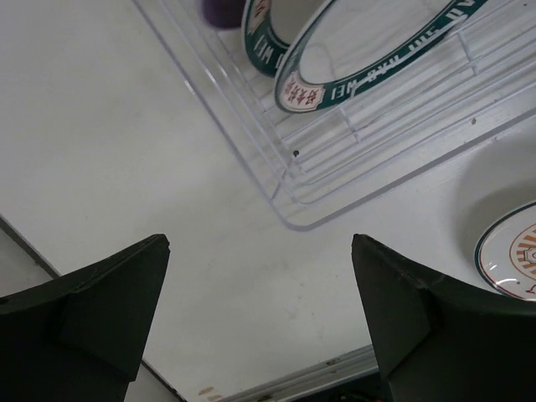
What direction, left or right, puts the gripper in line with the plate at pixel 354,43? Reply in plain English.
Right, I think.
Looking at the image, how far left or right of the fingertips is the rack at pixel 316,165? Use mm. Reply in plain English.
About 56 mm to the right, I think.
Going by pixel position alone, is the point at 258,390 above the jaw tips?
No.
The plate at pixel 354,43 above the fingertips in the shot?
Yes.
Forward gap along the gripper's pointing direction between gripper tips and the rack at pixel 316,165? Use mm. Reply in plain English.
It's 171 mm.
